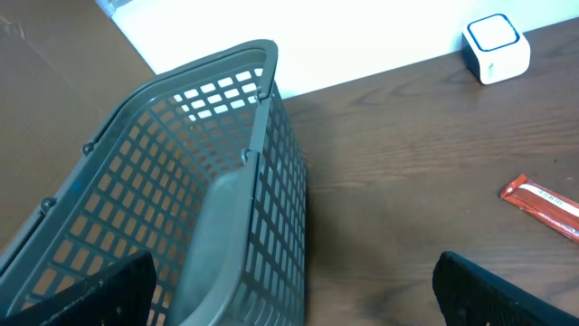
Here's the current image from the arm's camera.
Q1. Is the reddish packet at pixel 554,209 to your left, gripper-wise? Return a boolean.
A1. False

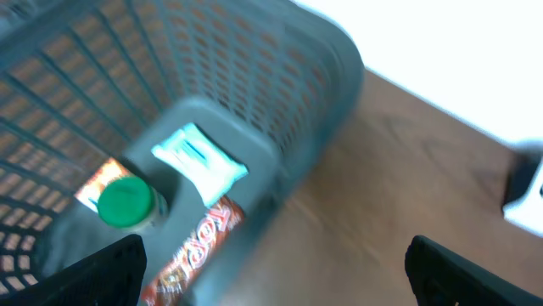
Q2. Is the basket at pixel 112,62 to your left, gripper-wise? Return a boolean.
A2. True

